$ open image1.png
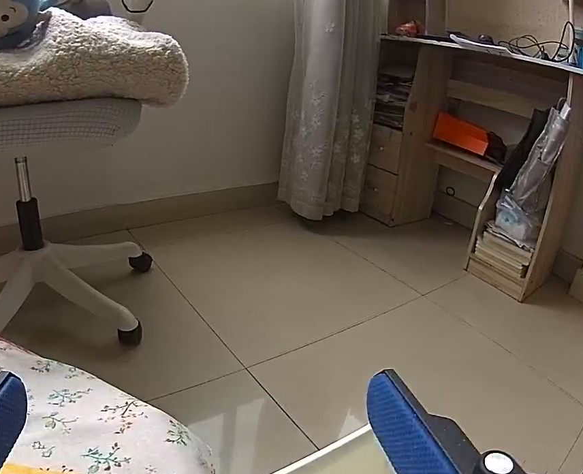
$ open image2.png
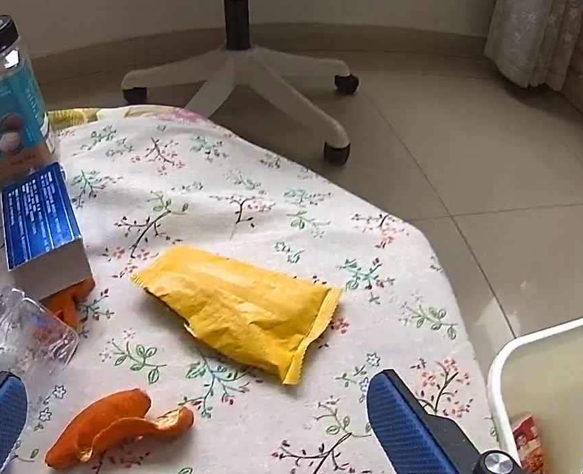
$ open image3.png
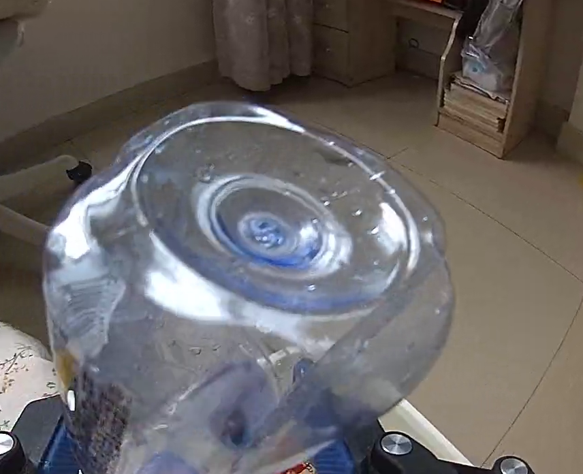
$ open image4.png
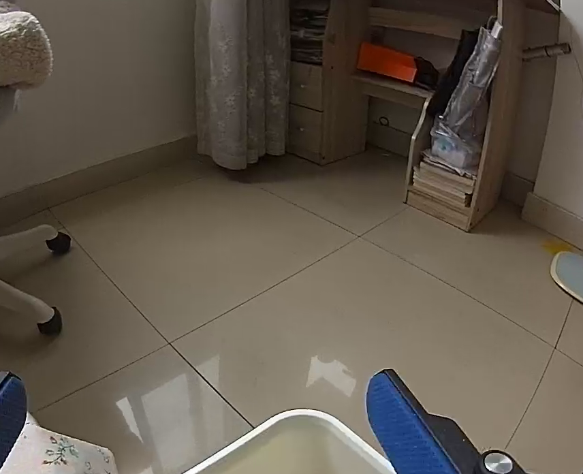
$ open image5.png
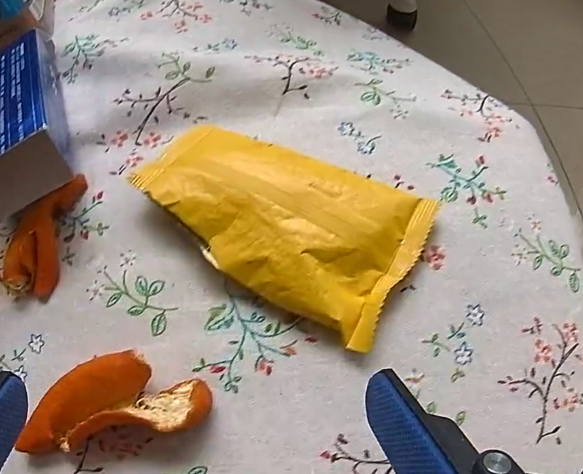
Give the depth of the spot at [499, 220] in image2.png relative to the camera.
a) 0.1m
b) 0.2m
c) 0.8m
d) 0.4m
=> c
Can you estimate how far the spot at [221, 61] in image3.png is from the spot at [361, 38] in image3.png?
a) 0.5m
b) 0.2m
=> a
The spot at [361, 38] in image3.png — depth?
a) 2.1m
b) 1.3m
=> b
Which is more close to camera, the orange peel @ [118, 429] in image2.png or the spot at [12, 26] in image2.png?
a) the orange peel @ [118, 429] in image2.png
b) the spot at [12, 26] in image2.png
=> a
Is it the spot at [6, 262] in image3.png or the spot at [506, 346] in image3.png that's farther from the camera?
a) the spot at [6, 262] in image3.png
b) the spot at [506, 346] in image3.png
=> a
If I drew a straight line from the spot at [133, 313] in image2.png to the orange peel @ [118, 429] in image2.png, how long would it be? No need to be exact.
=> 0.1m
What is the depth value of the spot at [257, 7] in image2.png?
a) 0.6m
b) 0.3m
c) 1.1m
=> c
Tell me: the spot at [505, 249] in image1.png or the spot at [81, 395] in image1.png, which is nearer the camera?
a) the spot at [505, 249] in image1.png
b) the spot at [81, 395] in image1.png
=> b
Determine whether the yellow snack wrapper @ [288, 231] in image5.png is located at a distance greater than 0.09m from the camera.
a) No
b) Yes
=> b
